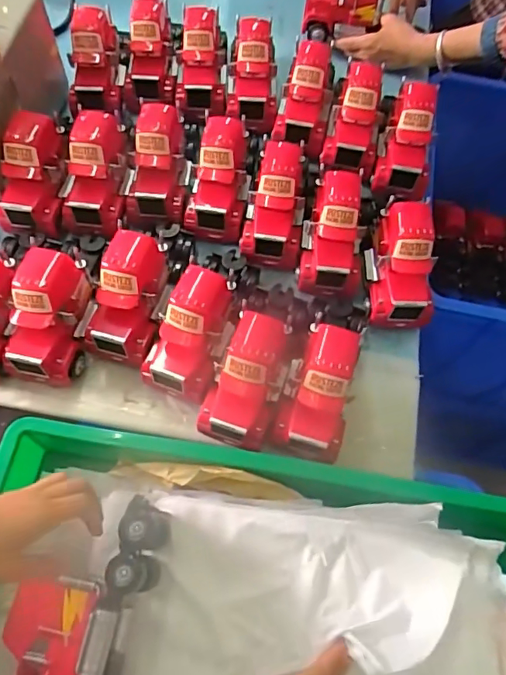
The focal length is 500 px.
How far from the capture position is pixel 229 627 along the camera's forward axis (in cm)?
48.5

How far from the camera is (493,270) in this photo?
1.10 metres

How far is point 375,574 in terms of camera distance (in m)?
0.50

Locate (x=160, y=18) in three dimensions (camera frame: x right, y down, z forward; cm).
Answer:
(-13.7, -47.5, 74.8)

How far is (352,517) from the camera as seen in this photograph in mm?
508

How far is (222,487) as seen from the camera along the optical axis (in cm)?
51.0

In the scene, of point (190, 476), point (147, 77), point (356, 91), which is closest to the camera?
point (190, 476)

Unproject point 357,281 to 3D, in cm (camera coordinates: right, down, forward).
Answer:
(12.9, -6.9, 62.0)

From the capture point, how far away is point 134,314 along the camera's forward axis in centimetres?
55.2

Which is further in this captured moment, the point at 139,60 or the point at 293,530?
the point at 139,60

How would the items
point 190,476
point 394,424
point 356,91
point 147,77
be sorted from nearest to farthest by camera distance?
point 190,476, point 394,424, point 356,91, point 147,77

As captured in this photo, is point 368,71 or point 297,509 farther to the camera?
point 368,71

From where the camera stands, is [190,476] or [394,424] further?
[394,424]

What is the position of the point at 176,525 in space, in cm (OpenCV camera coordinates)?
(-7.9, 19.5, 51.3)

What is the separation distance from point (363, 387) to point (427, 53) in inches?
21.97

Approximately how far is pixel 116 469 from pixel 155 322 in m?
0.17

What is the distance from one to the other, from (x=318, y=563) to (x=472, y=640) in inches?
6.51

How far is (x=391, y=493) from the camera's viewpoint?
0.50 meters

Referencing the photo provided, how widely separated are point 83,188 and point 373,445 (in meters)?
0.49

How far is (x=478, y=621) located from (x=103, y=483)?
403mm

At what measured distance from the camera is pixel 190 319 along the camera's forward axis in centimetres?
51.0

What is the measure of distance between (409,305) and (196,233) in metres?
0.29

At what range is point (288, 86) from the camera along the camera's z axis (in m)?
0.71
